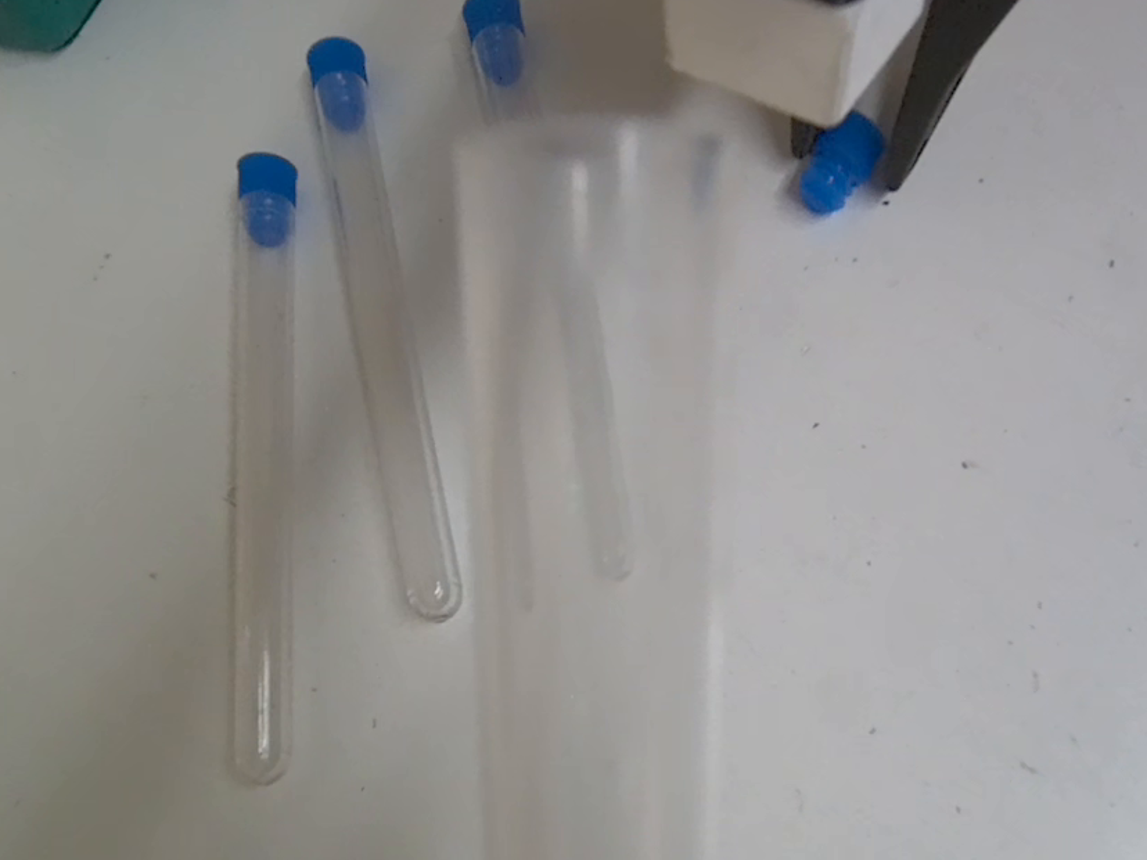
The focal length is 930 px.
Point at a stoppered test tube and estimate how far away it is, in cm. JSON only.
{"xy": [370, 261], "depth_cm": 26.0}
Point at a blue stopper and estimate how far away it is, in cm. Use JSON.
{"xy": [849, 151], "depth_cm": 23.4}
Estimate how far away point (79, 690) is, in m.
0.247
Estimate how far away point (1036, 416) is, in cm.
21.8
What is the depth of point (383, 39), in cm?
27.7
